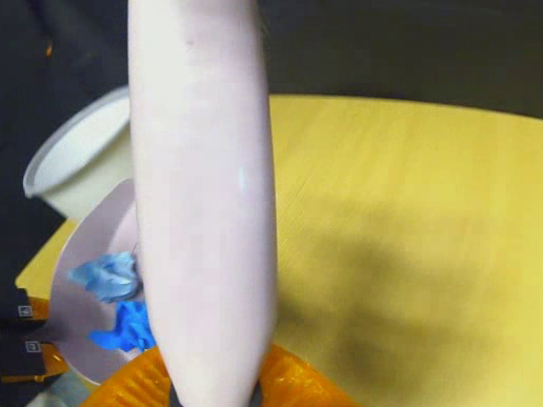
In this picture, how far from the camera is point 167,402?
About 3.2 inches.
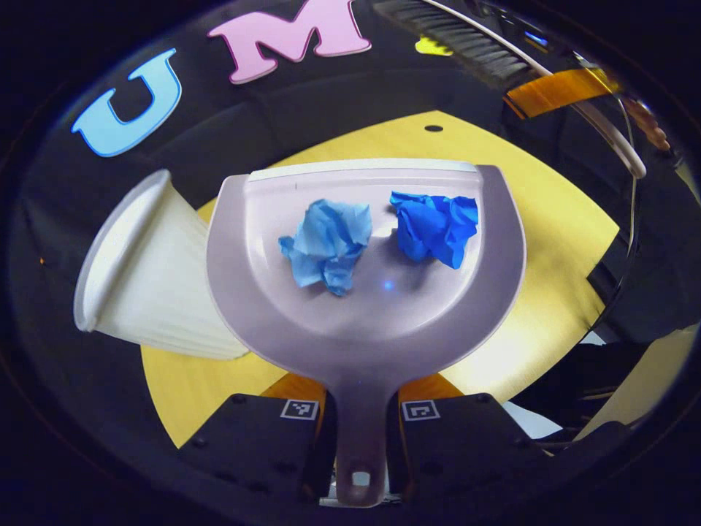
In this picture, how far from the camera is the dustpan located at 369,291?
About 5.5 inches.
